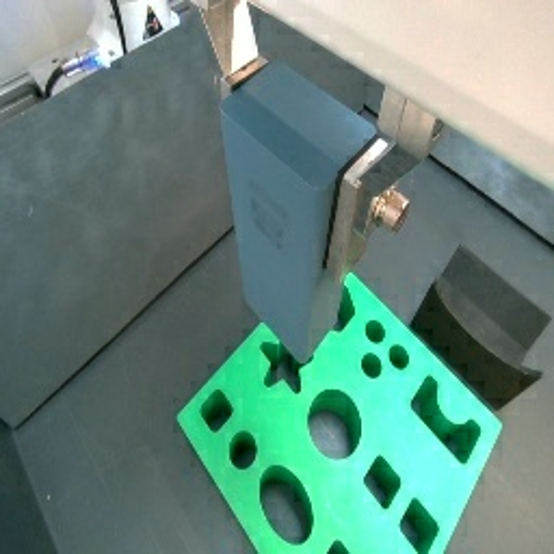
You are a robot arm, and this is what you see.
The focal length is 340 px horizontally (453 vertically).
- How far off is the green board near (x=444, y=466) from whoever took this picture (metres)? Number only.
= 0.315
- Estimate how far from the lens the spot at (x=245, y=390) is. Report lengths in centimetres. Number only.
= 34.5
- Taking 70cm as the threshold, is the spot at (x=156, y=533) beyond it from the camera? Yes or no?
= No.
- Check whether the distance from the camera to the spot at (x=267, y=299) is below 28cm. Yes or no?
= Yes.
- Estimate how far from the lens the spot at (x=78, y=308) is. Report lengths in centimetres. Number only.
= 36.9
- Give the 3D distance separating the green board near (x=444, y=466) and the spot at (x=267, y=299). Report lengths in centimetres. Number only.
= 24.7
